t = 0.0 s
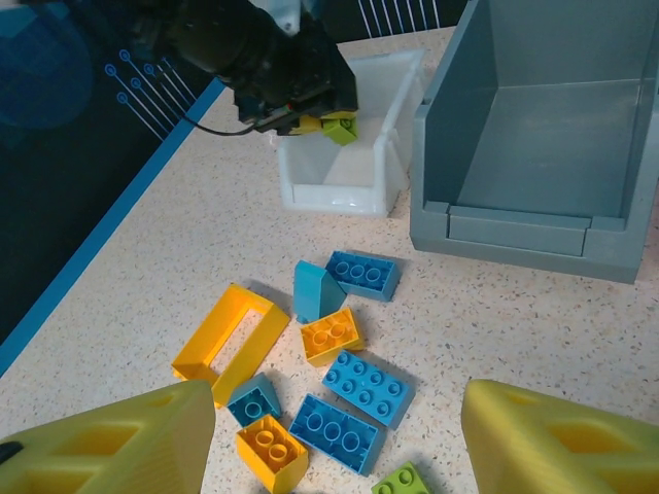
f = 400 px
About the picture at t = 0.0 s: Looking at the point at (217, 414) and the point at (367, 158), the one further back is the point at (367, 158).
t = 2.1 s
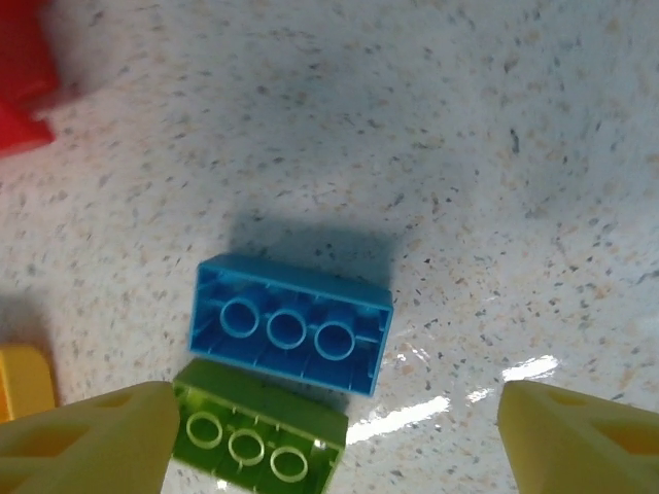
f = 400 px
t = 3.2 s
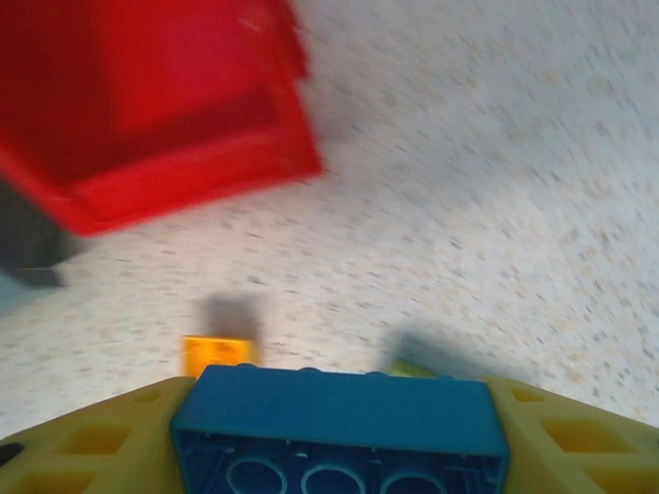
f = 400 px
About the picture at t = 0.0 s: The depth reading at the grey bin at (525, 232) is 27.8 centimeters.
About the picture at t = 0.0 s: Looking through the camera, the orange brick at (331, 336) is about 33.8 centimeters away.
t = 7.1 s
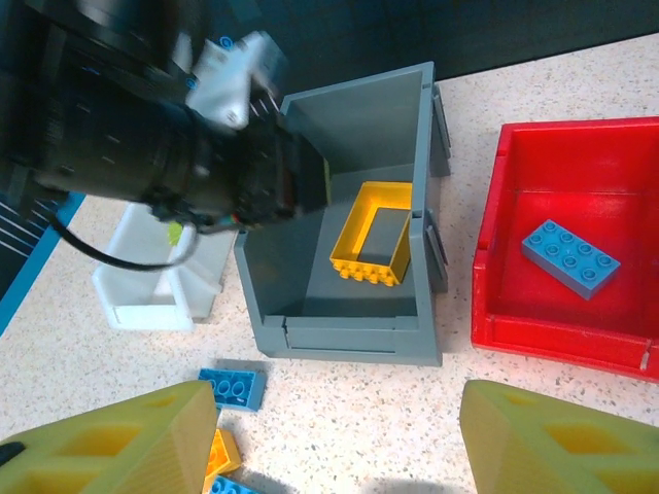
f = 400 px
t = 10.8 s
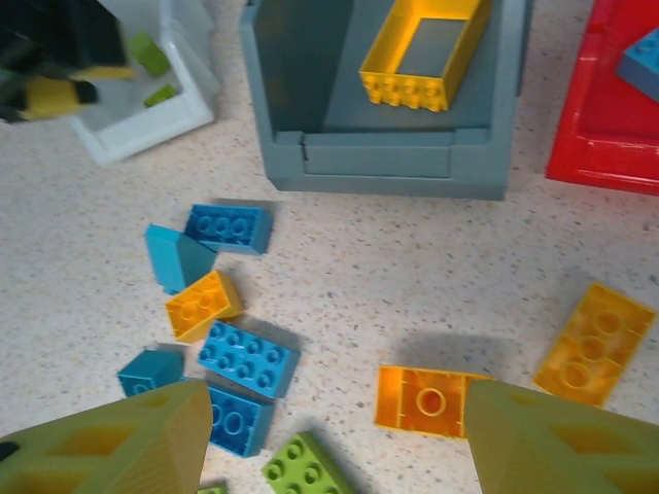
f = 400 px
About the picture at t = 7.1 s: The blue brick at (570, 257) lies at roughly 31.2 centimeters from the camera.
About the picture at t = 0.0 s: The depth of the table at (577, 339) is 27.8 centimeters.
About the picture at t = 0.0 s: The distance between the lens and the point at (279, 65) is 29.8 centimeters.
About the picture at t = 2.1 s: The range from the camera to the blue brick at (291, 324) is 13.6 centimeters.
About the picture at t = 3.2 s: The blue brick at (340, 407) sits 7.3 centimeters from the camera.
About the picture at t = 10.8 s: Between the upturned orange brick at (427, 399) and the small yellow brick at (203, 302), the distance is 16.9 centimeters.
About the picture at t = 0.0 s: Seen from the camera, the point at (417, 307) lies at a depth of 34.0 centimeters.
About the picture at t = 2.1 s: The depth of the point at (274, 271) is 13.7 centimeters.
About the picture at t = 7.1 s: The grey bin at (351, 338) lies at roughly 31.2 centimeters from the camera.
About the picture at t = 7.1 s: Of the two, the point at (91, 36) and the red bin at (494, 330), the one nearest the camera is the point at (91, 36).
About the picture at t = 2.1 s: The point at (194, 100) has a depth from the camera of 14.4 centimeters.
